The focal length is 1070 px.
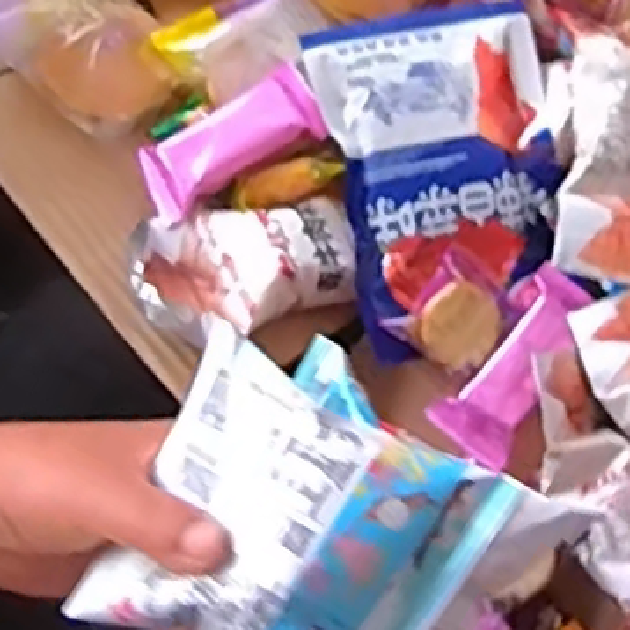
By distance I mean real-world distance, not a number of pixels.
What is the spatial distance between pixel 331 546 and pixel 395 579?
0.025 metres

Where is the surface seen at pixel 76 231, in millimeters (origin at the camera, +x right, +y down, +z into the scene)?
(-120, -42, 540)

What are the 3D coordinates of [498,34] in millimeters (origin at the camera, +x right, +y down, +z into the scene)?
(94, -143, 548)

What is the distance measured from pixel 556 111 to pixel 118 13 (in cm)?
24.0

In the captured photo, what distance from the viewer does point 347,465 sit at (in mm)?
346

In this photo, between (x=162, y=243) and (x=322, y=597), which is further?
(x=162, y=243)

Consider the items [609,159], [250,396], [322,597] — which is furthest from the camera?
[609,159]

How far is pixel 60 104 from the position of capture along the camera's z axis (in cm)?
55.5

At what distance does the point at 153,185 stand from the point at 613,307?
0.762 feet

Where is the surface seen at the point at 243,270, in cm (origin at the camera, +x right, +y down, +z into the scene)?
(-3.4, -2.1, 51.3)

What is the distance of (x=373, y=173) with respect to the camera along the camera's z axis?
53.1cm

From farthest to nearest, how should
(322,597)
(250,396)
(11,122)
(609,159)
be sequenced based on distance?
(11,122) → (609,159) → (250,396) → (322,597)

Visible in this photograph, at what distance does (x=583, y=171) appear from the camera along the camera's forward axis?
1.643 feet

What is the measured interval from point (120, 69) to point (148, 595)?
0.298 metres

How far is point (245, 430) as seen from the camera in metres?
0.367

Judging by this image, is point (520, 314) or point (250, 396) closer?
point (250, 396)

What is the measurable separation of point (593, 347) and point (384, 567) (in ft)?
0.699

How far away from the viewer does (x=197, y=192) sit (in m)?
0.527

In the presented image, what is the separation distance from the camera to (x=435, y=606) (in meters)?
0.345

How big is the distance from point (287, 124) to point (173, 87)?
74mm

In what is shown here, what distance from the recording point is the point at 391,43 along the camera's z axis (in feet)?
1.782

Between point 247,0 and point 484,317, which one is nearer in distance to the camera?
point 484,317

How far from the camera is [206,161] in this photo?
1.731 ft
